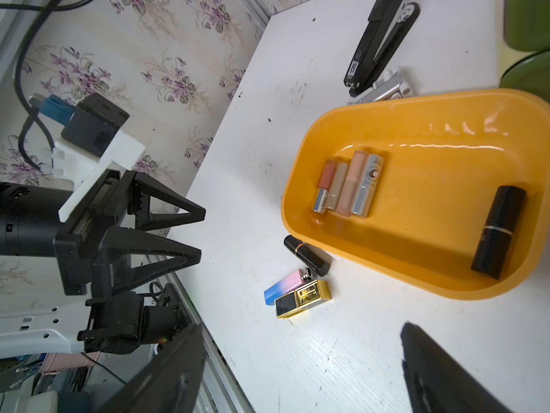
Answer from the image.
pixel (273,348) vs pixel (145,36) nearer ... Pixel (273,348).
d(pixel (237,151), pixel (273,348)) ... 39.8 centimetres.
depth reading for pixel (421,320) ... 21.3 centimetres.
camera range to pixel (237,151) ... 56.3 centimetres.
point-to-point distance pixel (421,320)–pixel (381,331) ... 4.1 centimetres.
